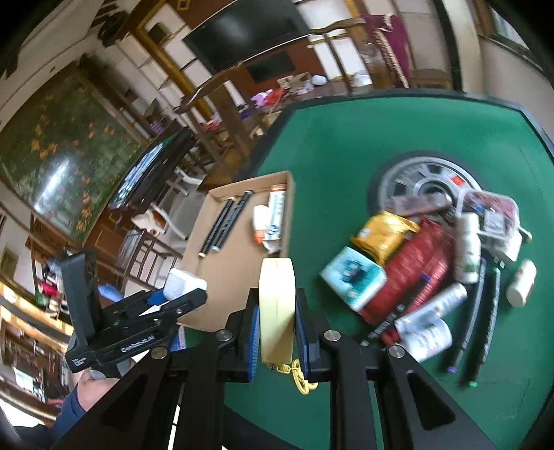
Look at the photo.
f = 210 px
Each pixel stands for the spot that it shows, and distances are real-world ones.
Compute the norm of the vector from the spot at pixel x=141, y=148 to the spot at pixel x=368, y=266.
About 3413 mm.

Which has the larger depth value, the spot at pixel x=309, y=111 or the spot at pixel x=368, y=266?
The spot at pixel x=309, y=111.

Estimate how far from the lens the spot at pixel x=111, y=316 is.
About 180 mm.

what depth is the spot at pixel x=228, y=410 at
About 244 mm.

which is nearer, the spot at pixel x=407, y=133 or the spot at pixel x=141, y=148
The spot at pixel x=407, y=133.

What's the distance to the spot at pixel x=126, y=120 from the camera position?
About 2243 mm.

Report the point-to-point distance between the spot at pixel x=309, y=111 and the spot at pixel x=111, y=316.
About 715 mm.

